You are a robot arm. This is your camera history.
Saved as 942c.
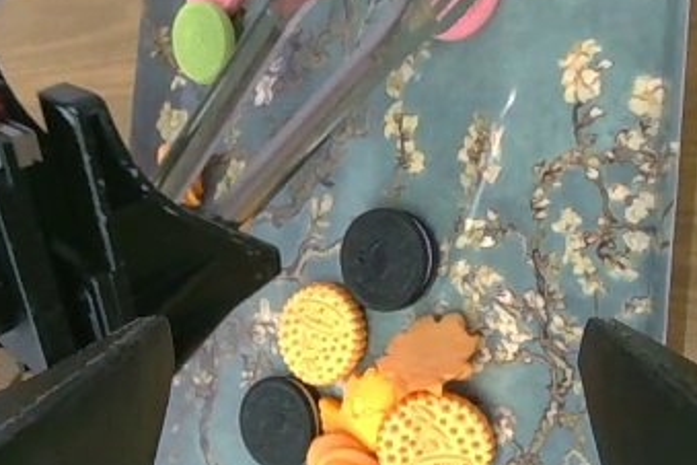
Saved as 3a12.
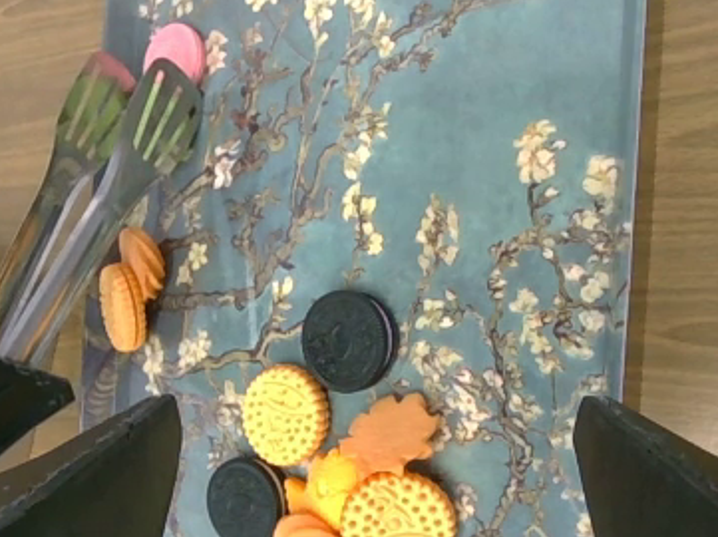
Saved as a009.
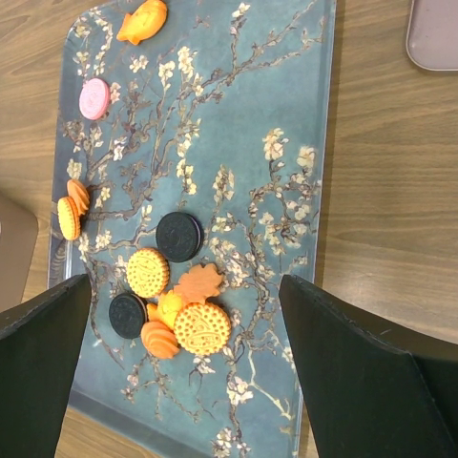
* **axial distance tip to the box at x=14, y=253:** 19.3 cm
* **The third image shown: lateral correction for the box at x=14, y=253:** 21.5 cm to the left
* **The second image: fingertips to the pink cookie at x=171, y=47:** 33.8 cm
